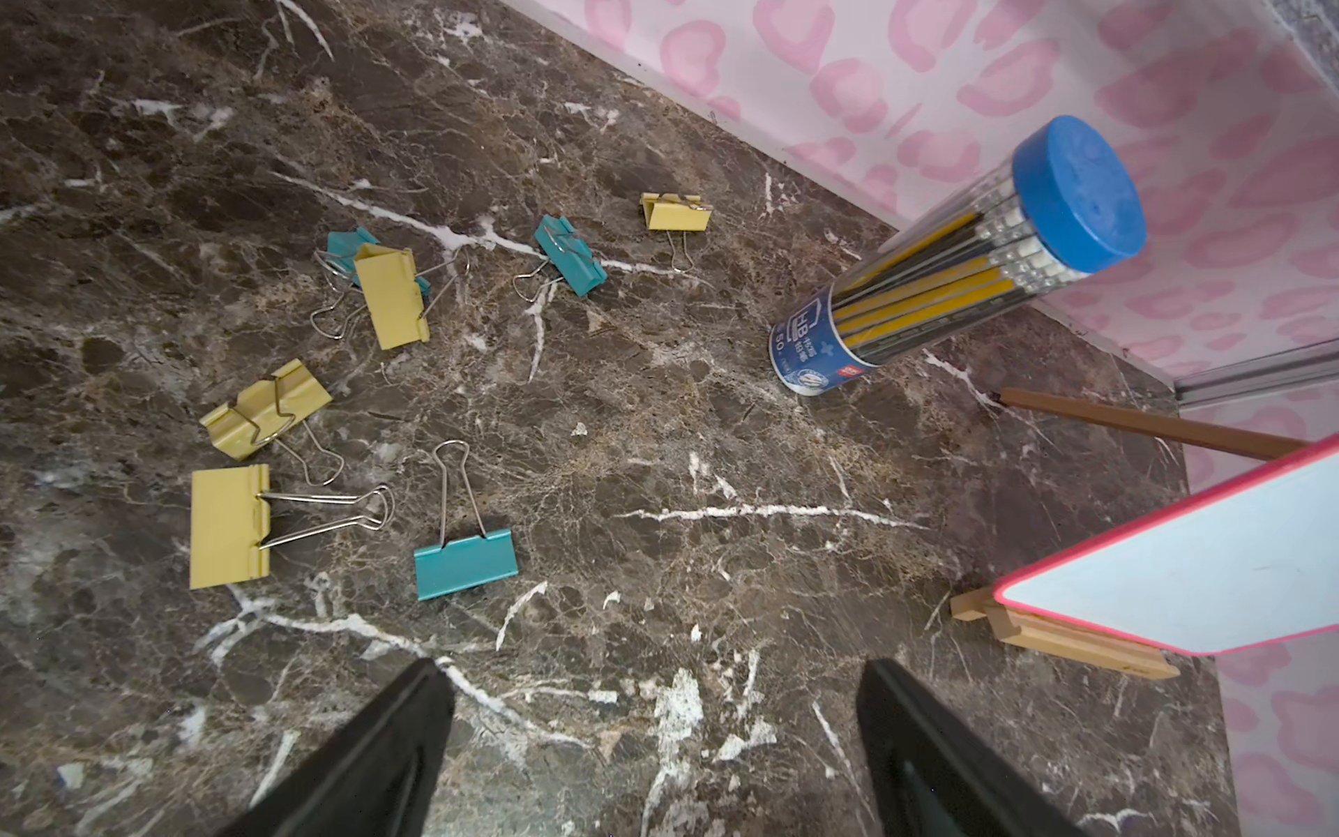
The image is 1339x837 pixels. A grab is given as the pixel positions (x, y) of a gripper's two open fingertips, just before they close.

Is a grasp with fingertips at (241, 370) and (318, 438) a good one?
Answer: Yes

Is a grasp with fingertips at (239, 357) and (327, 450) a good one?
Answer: Yes

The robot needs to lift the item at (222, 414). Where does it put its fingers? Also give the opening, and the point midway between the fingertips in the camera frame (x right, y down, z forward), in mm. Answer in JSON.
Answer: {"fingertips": [[209, 363], [326, 460]], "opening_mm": 73, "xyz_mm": [-200, -2, 244]}

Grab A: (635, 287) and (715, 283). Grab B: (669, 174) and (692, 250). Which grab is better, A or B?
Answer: B

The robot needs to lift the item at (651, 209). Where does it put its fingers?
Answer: [[630, 213], [716, 219]]

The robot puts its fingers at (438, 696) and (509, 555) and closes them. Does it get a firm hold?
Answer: No

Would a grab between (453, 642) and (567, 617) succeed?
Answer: No

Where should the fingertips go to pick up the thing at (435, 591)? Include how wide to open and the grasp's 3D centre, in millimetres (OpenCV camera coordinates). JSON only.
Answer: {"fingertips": [[404, 590], [524, 542]], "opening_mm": 65, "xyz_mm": [-104, 77, 262]}

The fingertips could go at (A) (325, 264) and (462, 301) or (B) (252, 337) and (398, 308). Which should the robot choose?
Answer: A

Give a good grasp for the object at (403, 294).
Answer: [[346, 310], [441, 296]]

